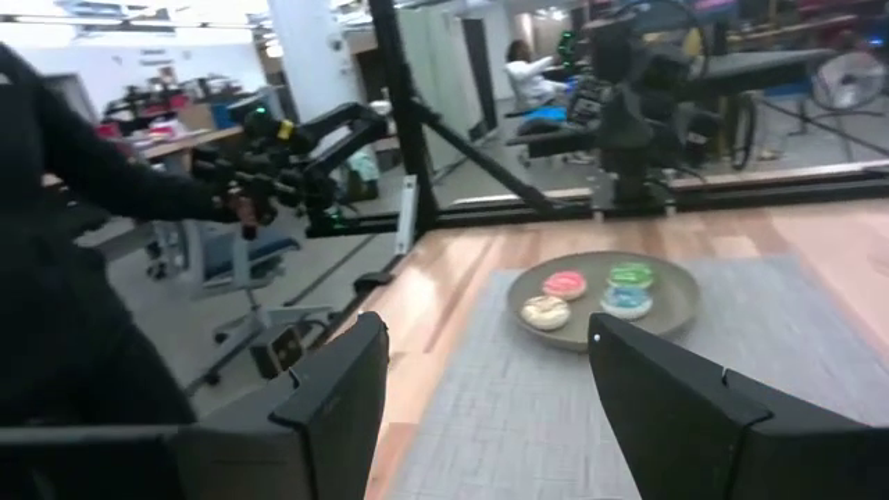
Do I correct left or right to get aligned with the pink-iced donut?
My answer: right.
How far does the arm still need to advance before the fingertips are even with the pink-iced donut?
Looks like 380 mm.
